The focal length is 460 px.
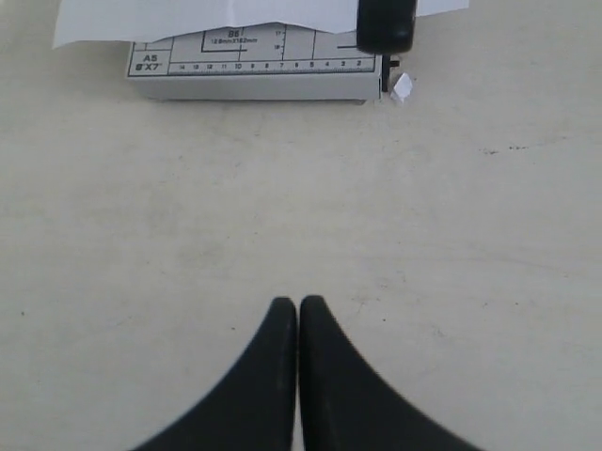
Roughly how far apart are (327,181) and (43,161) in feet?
0.75

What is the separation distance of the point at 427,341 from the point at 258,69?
0.666ft

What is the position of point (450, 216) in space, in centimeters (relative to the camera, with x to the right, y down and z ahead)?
(9.8, 1.1, 29.6)

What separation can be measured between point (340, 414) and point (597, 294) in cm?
26.1

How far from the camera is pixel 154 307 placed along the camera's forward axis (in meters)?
0.32

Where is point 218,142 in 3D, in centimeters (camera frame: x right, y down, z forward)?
(-5.7, -4.2, 34.4)

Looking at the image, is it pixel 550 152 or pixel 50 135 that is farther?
pixel 50 135

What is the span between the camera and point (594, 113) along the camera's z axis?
295 millimetres

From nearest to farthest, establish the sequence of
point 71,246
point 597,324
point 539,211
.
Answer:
point 597,324 < point 539,211 < point 71,246

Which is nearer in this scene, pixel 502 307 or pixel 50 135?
pixel 502 307

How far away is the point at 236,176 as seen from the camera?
0.33 m

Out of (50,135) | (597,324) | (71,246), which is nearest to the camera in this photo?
(597,324)

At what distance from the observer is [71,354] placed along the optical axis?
32.6 cm

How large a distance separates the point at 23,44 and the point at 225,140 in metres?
0.21

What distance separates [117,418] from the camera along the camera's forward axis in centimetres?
30.8

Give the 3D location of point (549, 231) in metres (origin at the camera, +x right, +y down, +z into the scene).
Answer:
(0.152, 0.019, 0.282)

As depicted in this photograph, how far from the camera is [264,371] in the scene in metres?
0.08

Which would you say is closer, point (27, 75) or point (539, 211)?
point (539, 211)

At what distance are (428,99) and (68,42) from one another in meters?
0.27

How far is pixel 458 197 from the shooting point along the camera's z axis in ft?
0.98

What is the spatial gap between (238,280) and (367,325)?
90mm

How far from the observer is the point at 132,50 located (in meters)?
0.33

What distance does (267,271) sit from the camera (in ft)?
1.02
